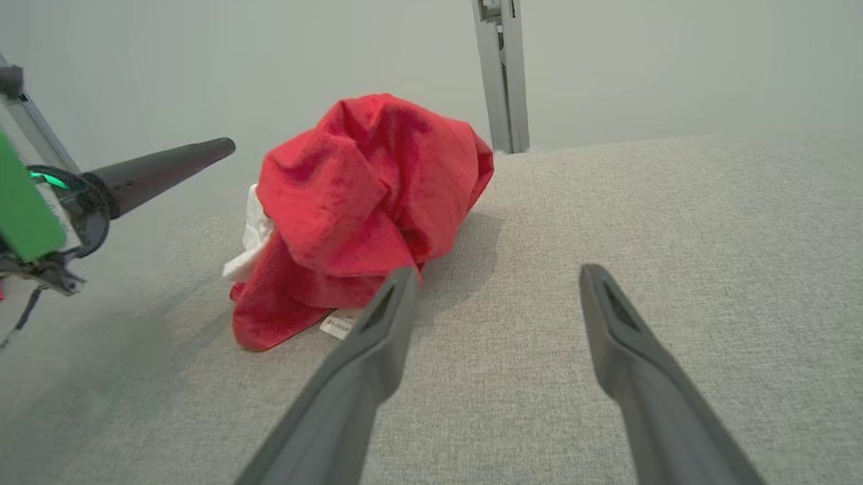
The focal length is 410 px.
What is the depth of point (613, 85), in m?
0.708
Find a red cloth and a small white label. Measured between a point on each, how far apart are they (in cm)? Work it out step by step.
Red cloth: pixel (375, 181), depth: about 19.3 cm
Small white label: pixel (72, 241), depth: about 19.1 cm
Difference in the image plane: about 15.1 cm
Depth difference = 19.3 - 19.1 = 0.2 cm
Straight-line distance = sqrt(difference in the image plane^2 + depth difference^2) = sqrt(15.1^2 + 0.2^2) = 15.1 cm
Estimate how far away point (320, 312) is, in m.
0.255
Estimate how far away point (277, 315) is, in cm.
24.3
